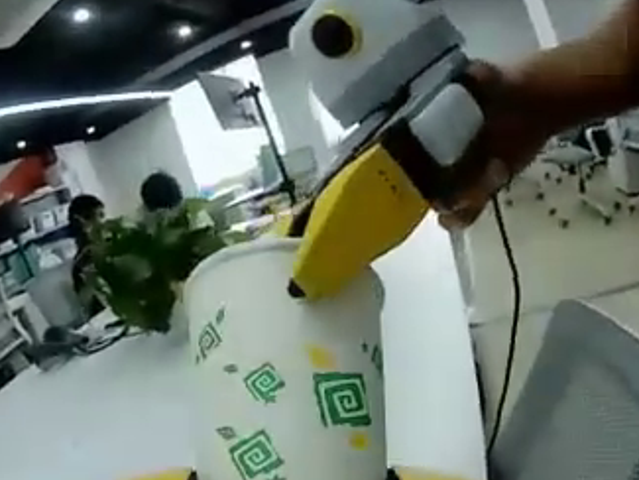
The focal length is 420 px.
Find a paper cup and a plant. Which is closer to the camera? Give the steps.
Paper cup: pixel (288, 370), depth ≈ 9.8 cm
Plant: pixel (144, 258), depth ≈ 77.4 cm
Comparison: 9.8 < 77.4
Answer: paper cup
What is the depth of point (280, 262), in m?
0.113
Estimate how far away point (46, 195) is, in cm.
560.3
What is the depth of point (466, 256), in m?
2.812
